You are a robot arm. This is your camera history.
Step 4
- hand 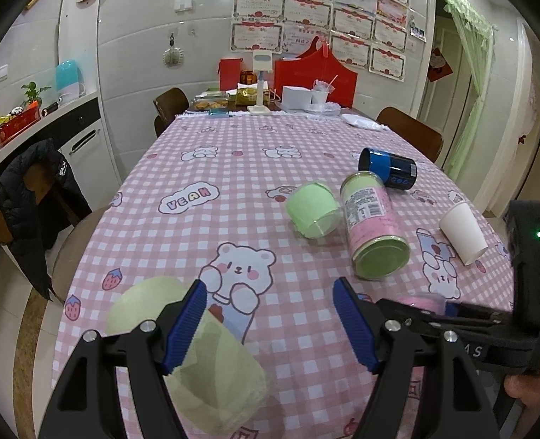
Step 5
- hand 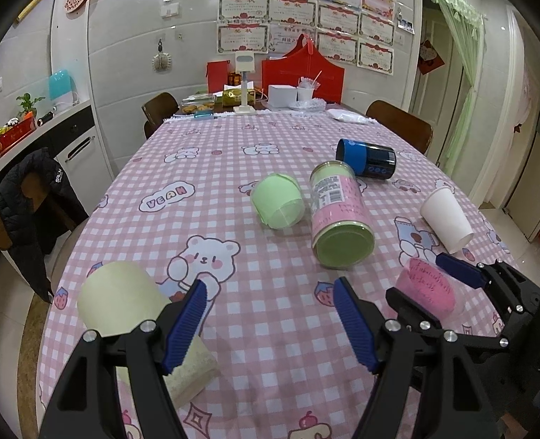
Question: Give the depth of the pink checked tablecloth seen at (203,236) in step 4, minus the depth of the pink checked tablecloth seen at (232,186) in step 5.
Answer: -3.5 in

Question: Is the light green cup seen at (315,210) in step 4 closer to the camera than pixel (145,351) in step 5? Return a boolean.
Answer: False

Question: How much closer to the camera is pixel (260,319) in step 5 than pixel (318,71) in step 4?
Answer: 26.2 in

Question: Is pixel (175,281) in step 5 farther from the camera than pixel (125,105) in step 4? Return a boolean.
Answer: False

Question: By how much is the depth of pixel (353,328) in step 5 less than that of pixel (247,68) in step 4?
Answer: 35.4 in

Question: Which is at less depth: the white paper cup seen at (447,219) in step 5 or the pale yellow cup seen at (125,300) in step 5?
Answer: The pale yellow cup

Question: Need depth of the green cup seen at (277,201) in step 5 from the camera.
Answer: About 9.7 in

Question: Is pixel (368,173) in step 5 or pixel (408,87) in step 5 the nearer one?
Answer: Pixel (368,173) in step 5

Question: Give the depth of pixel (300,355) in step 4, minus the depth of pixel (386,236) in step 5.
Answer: -4.5 in

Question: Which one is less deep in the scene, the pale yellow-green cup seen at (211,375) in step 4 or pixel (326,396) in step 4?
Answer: The pale yellow-green cup seen at (211,375) in step 4

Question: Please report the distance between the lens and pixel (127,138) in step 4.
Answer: About 44.4 in

